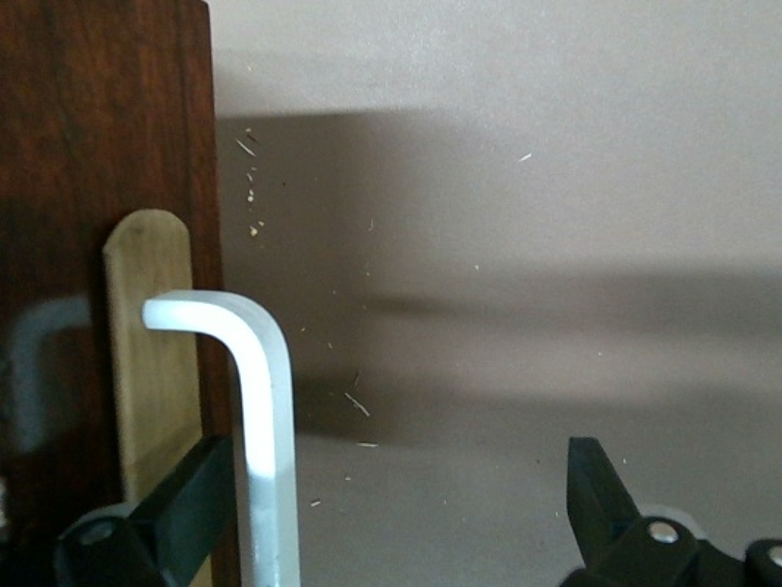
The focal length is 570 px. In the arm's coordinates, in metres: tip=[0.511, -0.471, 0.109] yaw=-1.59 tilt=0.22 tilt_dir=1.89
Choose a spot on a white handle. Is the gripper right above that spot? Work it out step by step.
White handle: pixel (260, 440)
Where the gripper would land: (468, 328)
Offset right in the picture ≈ -0.025 m
Offset up in the picture ≈ 0.022 m, ignoring height (the point only appears below the landing spot because of the viewpoint)
Picture right, in the arm's axes = (cos(yaw), sin(yaw)) = (cos(-1.59), sin(-1.59)) = (-0.019, -1.000)
Picture up, in the arm's axes = (-sin(yaw), cos(yaw)) = (1.000, -0.019)
Move = offset right · picture right + offset up · picture up = -0.025 · (-0.019, -1.000) + 0.022 · (1.000, -0.019) = (0.022, 0.025) m
Goal = tip + move = (0.511, -0.471) + (0.022, 0.025) = (0.533, -0.446) m
Length of the move = √(0.022² + 0.025²) = 0.033 m
Lined up (within 0.02 m)? 0.033 ≥ 0.02, so no
